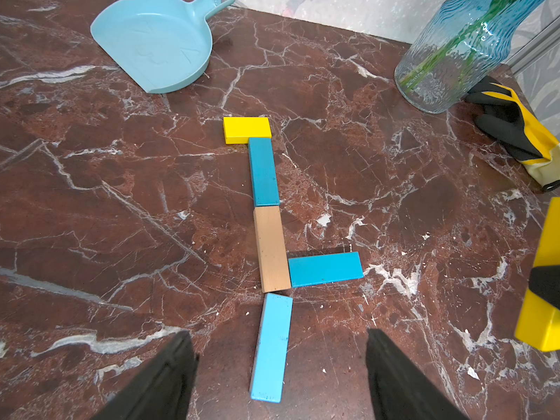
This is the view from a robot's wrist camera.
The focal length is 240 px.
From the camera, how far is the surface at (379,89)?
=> 0.428 meters from the camera.
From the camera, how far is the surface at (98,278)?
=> 0.226 meters from the camera.
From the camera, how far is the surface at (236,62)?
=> 0.363 meters from the camera.
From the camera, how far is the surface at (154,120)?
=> 0.296 meters from the camera.
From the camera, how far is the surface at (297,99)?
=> 0.369 meters from the camera.
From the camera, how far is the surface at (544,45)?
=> 0.556 meters from the camera.
